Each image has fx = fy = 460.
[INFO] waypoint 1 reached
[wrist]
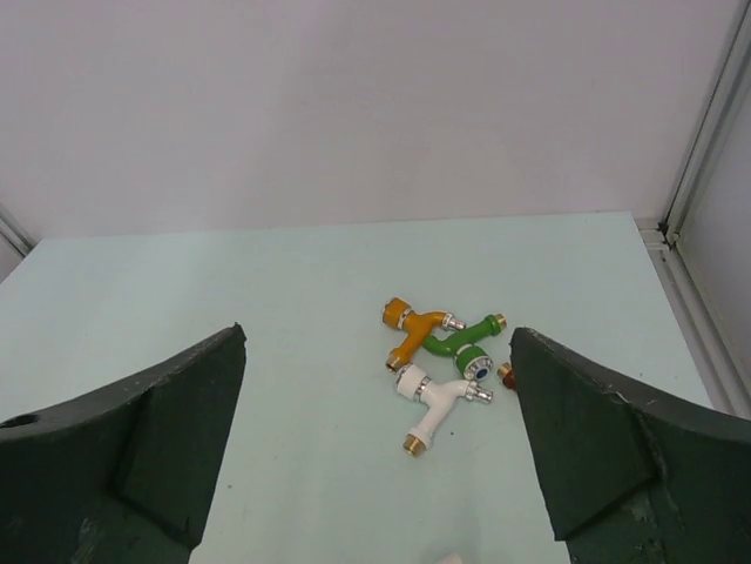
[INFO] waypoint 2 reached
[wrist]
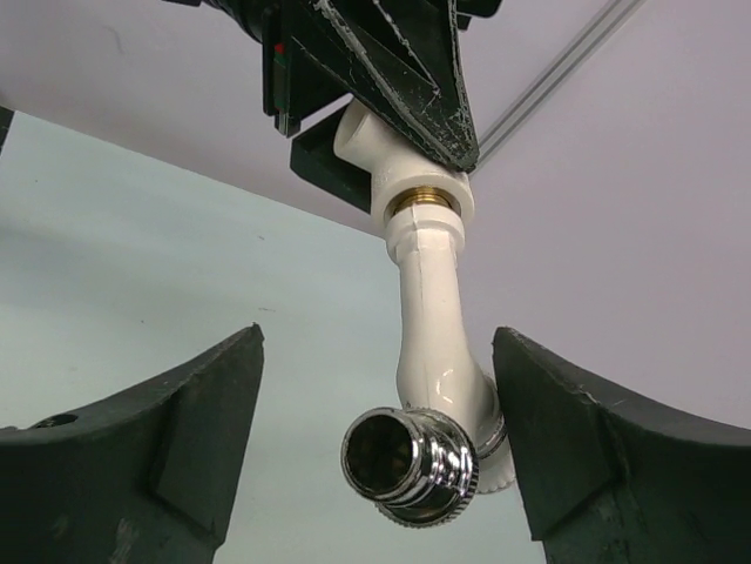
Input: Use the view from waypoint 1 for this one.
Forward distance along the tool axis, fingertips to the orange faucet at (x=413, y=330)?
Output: Approximately 245 mm.
